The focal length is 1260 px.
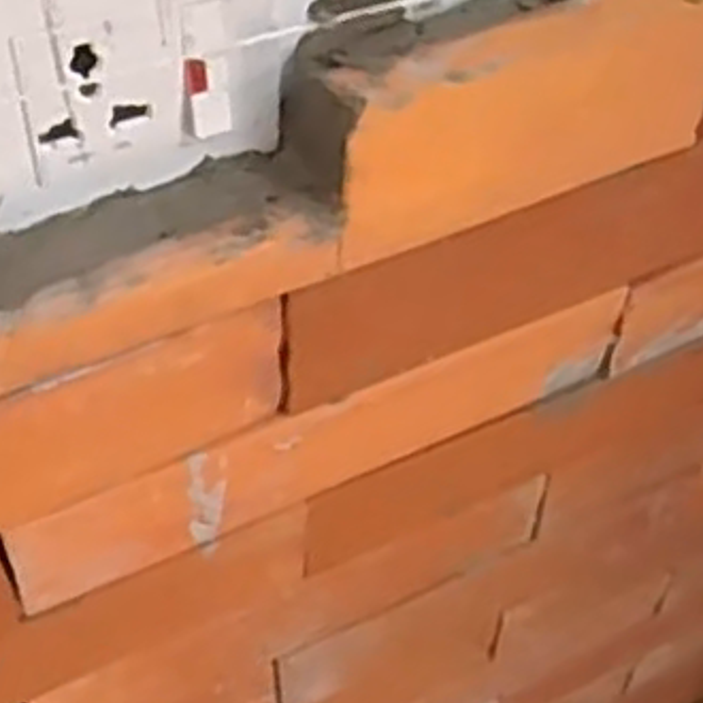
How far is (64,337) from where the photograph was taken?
33.4 cm

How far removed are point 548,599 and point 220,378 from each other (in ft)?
1.14

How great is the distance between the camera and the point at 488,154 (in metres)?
0.36

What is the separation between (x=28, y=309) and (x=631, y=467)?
1.153 ft

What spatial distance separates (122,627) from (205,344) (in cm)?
16.0

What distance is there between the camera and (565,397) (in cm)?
50.6

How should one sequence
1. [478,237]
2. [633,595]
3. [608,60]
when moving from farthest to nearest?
[633,595], [478,237], [608,60]

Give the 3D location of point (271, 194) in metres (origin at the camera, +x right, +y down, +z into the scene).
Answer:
(-0.023, -0.044, 0.353)

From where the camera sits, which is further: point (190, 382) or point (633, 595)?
point (633, 595)

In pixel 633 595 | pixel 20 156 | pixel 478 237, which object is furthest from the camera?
pixel 633 595

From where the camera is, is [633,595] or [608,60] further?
[633,595]

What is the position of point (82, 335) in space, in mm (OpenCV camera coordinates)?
(-72, -4, 336)

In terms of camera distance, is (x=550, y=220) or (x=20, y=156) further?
(x=550, y=220)

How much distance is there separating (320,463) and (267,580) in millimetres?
81

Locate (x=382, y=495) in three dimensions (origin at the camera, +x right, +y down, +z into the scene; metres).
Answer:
(0.012, 0.055, 0.496)

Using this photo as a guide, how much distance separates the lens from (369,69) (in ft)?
1.09

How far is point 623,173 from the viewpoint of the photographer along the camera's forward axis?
1.323 ft

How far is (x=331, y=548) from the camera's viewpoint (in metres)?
0.51

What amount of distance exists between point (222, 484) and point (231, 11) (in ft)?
0.57

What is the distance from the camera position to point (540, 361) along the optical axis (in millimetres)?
471

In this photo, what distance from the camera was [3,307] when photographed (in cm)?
32.6

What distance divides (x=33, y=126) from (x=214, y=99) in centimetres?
4.8

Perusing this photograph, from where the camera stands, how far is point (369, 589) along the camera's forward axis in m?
0.56
